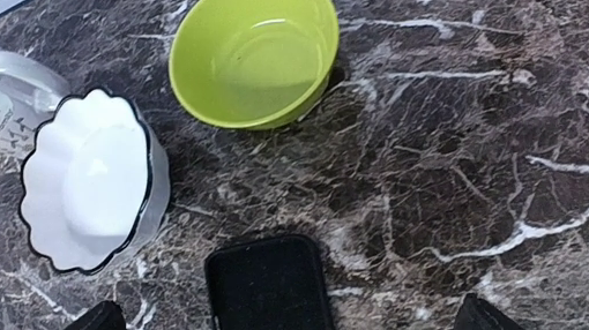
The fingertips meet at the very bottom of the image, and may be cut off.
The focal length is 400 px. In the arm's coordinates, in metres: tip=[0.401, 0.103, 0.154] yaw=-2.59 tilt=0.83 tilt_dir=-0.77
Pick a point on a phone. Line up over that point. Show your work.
Phone: pixel (274, 329)
Going straight down, the gripper lands at: (354, 293)
Error right in the image: about -0.048 m
Error up in the image: about -0.023 m
Image right, in the arm's axes = (cos(yaw), sin(yaw)) = (cos(-2.59), sin(-2.59)) = (-0.852, -0.524)
Image up, in the arm's axes = (-sin(yaw), cos(yaw)) = (0.524, -0.852)
Move = error right * image right + error up * image up = -0.048 * (-0.852, -0.524) + (-0.023) * (0.524, -0.852) = (0.029, 0.045) m
Target = tip + move = (0.401, 0.103) + (0.029, 0.045) = (0.430, 0.148) m
Distance to move = sqrt(0.029^2 + 0.045^2) = 0.054 m
Lined up before moving (within 0.02 m)? 0.054 >= 0.02, so no
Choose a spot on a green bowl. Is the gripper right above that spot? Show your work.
Green bowl: pixel (253, 51)
Going straight down, the gripper lands at: (354, 293)
Error right in the image: about -0.064 m
Error up in the image: about 0.167 m
Image right, in the arm's axes = (cos(yaw), sin(yaw)) = (cos(-2.59), sin(-2.59)) = (-0.852, -0.524)
Image up, in the arm's axes = (-sin(yaw), cos(yaw)) = (0.524, -0.852)
Move = error right * image right + error up * image up = -0.064 * (-0.852, -0.524) + 0.167 * (0.524, -0.852) = (0.142, -0.109) m
Target = tip + move = (0.401, 0.103) + (0.142, -0.109) = (0.543, -0.006) m
Distance to move = sqrt(0.142^2 + (-0.109)^2) = 0.179 m
Lined up (within 0.02 m)? 0.179 >= 0.02, so no
